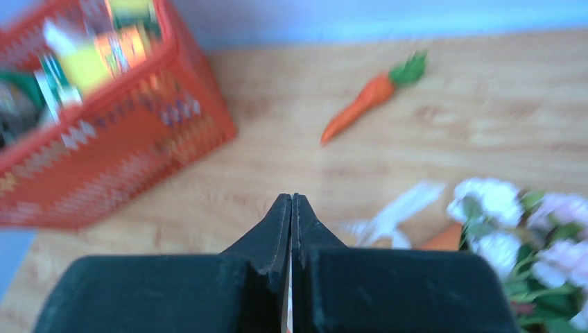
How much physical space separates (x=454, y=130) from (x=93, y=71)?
0.48 meters

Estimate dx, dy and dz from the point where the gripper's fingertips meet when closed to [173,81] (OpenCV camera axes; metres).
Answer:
(-0.143, -0.123, 0.225)

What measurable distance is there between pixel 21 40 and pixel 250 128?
417mm

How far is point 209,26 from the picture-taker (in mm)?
650

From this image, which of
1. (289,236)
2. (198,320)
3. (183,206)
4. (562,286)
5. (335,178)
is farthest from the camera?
(183,206)

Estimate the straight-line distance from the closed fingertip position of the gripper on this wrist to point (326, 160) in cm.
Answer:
33.1

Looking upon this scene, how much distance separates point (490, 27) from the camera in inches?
18.53

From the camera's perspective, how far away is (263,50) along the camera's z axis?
61.8 cm

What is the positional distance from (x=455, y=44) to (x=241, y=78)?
0.39m

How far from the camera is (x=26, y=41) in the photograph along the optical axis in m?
0.51

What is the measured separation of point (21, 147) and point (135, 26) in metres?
0.21

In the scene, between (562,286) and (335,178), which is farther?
(335,178)

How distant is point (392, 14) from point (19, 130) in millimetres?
655

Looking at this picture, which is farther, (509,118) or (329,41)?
(329,41)

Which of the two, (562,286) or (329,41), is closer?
(562,286)

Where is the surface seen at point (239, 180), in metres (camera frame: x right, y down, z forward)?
(-0.089, 0.027, 0.512)

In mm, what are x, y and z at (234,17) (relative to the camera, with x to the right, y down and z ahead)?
(-117, -301, 606)

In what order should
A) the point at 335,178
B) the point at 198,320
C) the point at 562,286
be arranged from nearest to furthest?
the point at 198,320
the point at 562,286
the point at 335,178

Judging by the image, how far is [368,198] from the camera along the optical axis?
0.43 metres

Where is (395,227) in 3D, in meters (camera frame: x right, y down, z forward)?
(0.141, 0.085, 0.402)

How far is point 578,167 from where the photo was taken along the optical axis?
36.1 centimetres

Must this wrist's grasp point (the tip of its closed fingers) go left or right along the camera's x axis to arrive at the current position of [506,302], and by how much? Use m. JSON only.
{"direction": "right", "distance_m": 0.030}

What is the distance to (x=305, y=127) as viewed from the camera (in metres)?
0.51

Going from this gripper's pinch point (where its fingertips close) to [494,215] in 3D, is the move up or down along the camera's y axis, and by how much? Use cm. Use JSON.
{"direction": "down", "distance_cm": 3.6}

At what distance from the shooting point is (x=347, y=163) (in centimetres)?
46.1

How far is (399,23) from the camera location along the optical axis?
1.698 feet

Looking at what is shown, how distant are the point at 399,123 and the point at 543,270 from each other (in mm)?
255
